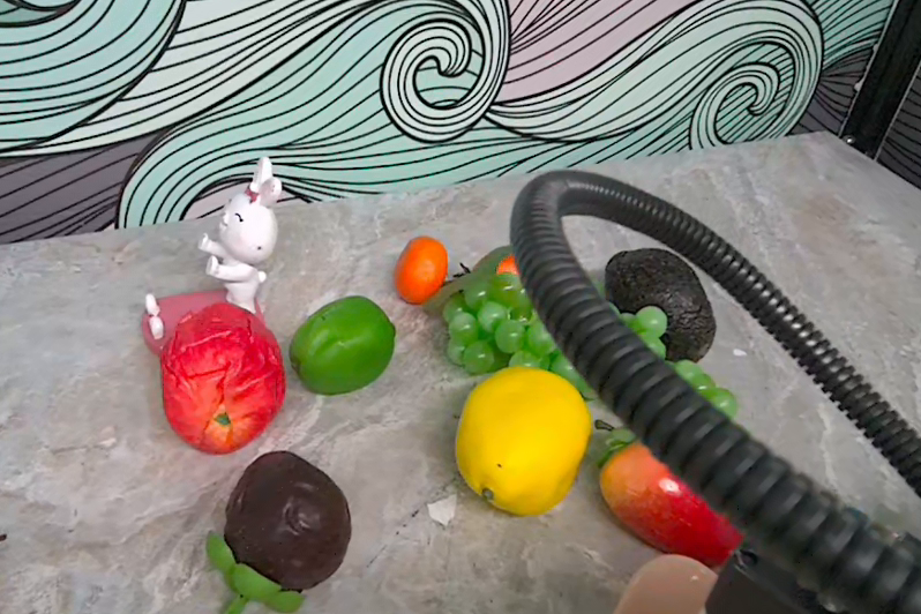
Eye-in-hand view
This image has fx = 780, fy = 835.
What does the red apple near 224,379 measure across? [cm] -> 6.3
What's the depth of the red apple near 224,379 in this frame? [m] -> 0.402
